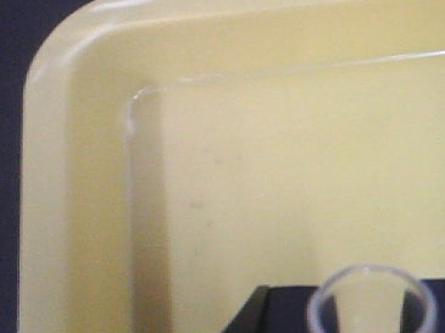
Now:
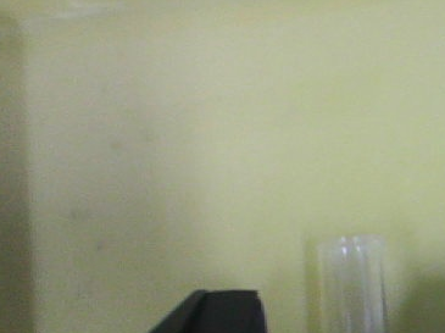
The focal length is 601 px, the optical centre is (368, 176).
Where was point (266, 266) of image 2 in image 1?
[310, 233]
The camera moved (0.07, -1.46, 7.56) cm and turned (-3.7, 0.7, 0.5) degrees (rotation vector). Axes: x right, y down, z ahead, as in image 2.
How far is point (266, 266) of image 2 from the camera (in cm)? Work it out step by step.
Same point in image 1: (310, 233)
Lens distortion: small
Without the rotation = (310, 233) rotated by (3.7, -0.7, -0.5) degrees = (303, 195)
Disparity in y = 195 − 266 = -71 px
Pixels from centre = 195 − 176 = 19 px
Depth = (focal length × move down − pixels from centre × move ahead) ÷ disparity = (601 × (-1.46) − 19 × 7.56) ÷ (-71) = (-877.46 − 143.64) ÷ (-71) = -1021.1 ÷ (-71) = 14.4 cm
